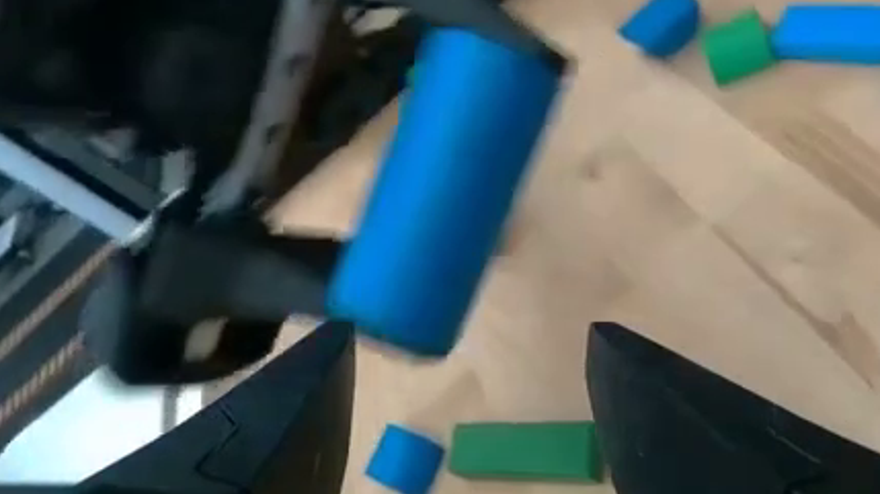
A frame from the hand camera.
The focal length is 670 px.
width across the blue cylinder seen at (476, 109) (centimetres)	3
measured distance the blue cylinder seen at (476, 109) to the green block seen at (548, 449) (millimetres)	209
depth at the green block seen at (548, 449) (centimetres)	29
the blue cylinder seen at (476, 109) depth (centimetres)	13
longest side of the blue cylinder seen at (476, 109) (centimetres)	6
